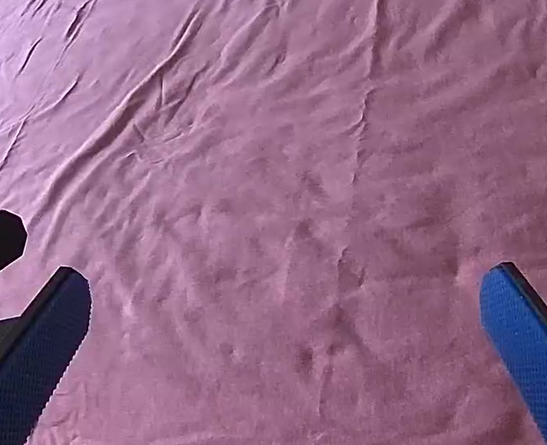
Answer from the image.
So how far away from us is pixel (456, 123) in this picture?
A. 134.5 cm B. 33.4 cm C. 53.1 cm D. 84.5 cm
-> C.
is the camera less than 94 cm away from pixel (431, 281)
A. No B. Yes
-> B.
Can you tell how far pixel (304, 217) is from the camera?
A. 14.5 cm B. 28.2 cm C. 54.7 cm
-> C.
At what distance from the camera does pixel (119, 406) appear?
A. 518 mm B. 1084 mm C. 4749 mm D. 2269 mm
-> A.
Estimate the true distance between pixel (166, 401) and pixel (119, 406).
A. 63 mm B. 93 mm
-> A.
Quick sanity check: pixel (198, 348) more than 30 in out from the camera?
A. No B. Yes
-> A.
